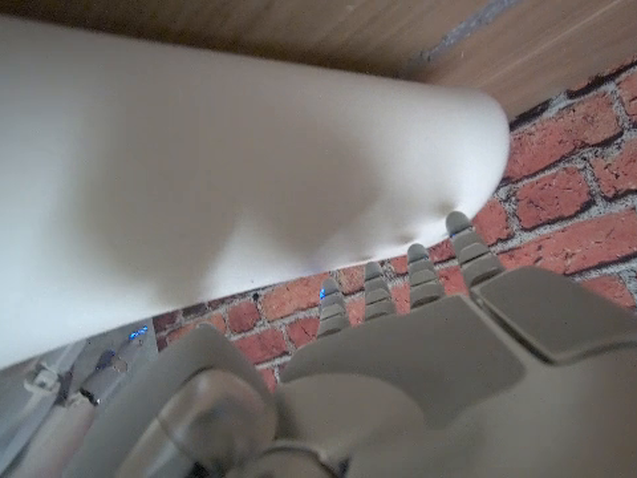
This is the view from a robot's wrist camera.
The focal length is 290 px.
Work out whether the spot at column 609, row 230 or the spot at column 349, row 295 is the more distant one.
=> spot at column 349, row 295
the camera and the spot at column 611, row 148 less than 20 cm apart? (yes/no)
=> No.
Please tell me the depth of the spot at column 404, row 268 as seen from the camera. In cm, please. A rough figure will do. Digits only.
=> 48
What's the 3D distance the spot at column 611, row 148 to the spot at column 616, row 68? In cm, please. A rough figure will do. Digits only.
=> 9
